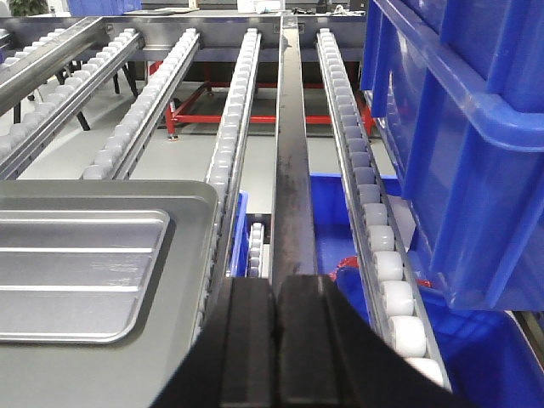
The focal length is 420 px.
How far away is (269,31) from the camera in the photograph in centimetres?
102.6

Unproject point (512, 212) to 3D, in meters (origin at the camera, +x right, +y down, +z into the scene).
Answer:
(0.151, 0.014, 0.265)

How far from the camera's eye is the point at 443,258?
12.86 inches

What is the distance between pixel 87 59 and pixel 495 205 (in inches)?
38.68

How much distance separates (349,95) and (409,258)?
0.342 meters

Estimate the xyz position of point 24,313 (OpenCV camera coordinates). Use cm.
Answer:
(-18.6, 9.3, 31.9)

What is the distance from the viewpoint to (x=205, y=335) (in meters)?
0.088

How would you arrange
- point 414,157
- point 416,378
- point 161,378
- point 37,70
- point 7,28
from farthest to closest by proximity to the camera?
point 7,28
point 37,70
point 414,157
point 161,378
point 416,378

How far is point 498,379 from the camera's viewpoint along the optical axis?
767 mm

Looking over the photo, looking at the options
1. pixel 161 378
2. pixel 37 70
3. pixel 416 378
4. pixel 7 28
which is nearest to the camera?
pixel 416 378

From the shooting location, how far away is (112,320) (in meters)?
0.308

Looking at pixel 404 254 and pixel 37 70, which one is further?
pixel 37 70

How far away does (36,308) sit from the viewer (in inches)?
12.68

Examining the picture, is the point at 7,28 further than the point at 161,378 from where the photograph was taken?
Yes

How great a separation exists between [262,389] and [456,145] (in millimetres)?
279

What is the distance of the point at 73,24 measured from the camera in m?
1.012

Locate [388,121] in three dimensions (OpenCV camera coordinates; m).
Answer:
(0.153, -0.090, 0.552)

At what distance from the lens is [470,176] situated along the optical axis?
27.8 cm

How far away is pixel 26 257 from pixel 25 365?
11.7cm

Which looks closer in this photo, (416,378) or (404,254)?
(416,378)

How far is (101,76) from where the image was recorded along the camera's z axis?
0.811m

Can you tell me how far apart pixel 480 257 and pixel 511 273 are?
0.074 ft
